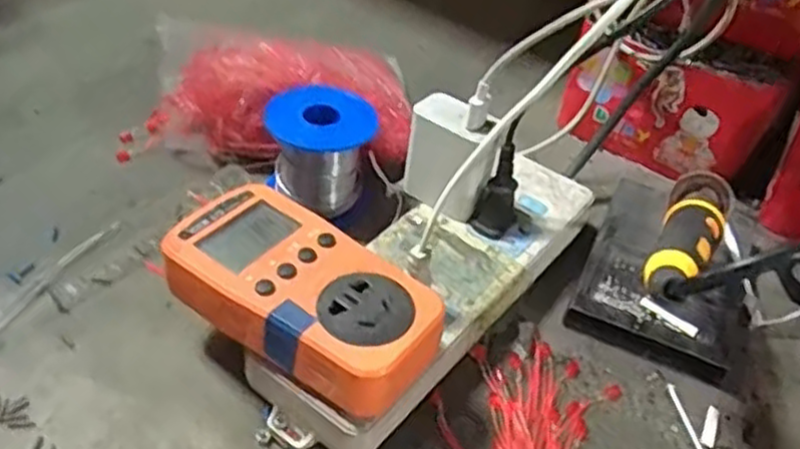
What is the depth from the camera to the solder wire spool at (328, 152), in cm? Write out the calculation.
Opposite edges: (324, 85), (325, 218)
Physical size across the view ~ 8.2 cm
Apparent size = sqrt((325 - 324)**2 + (218 - 85)**2) = 133 px
Focal length ~ 750 px
Depth = focal length * physical size / apparent size = 750 * 8.2 / 133 = 46.2 cm
